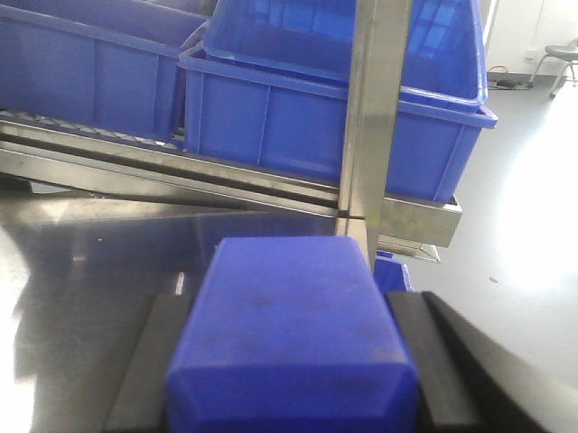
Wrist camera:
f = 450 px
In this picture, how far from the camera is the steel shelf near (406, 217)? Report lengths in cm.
about 69.9 cm
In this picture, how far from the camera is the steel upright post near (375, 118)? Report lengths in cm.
about 59.3 cm
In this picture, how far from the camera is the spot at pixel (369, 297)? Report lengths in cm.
about 9.3 cm
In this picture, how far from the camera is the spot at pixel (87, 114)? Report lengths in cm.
about 75.3 cm
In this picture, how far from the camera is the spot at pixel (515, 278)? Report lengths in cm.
about 172.0 cm
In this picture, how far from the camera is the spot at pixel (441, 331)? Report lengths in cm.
about 9.6 cm
